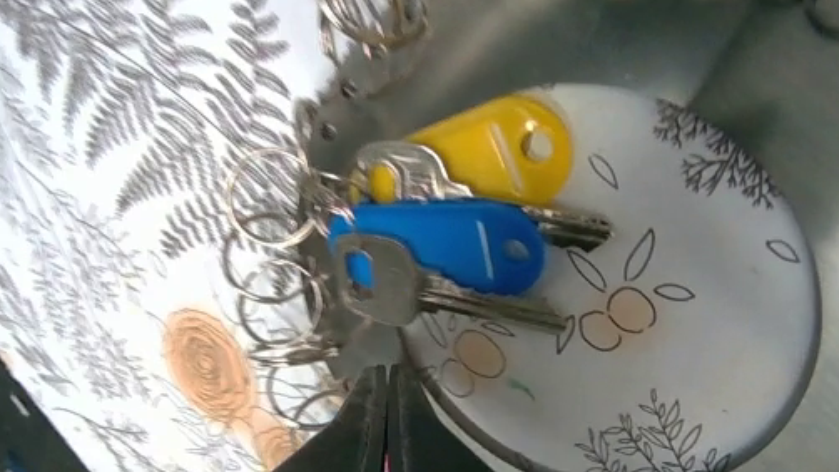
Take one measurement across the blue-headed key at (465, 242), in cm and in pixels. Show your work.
Actual size ≈ 4.8 cm
Edge pixels: (331, 220), (544, 256)
Size in the image = √((544 − 331)² + (256 − 220)²) = 216 px
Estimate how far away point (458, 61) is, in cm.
12.9
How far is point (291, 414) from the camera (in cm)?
19.5
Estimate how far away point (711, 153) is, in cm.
11.1
